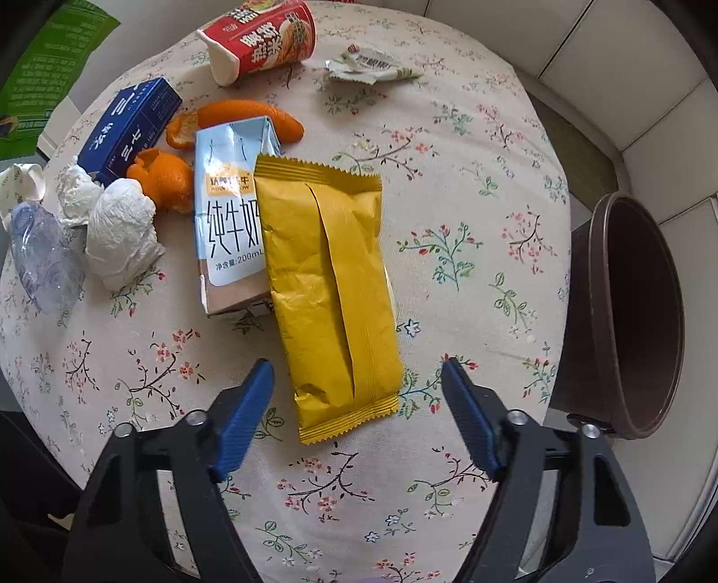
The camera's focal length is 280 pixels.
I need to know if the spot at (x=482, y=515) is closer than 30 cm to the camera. yes
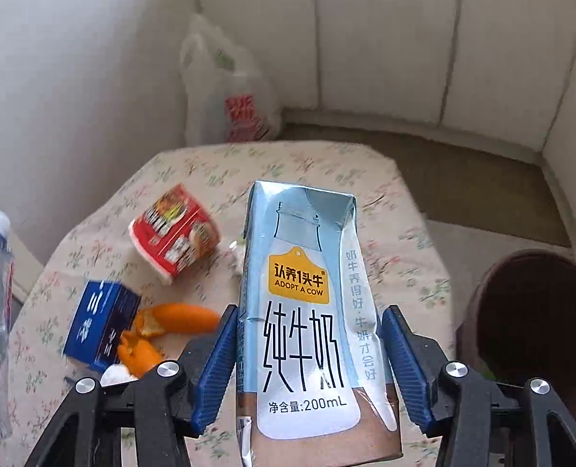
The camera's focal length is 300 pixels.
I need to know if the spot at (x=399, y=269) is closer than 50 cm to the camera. yes
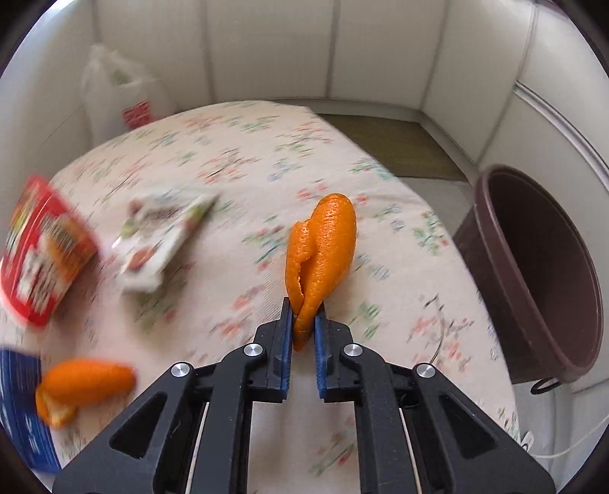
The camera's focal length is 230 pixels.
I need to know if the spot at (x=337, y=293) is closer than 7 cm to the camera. no
